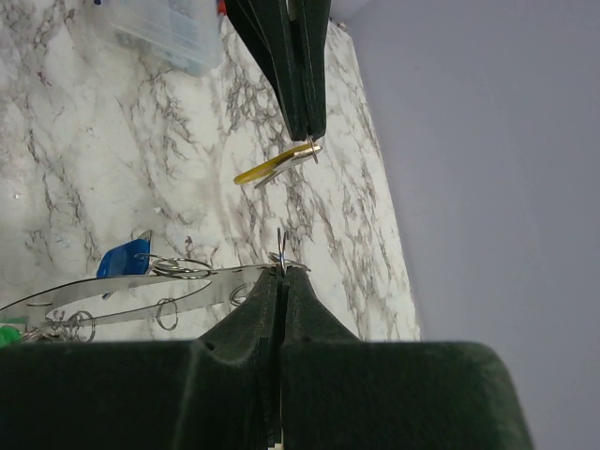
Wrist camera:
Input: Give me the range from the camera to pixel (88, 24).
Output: 0.377 metres
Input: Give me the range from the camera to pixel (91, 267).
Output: 0.318 metres
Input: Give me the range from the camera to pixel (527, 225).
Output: 0.626 metres
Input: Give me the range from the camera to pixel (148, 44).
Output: 0.404 metres
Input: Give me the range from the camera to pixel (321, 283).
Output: 0.541 metres
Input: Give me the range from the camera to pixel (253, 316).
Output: 0.092 metres
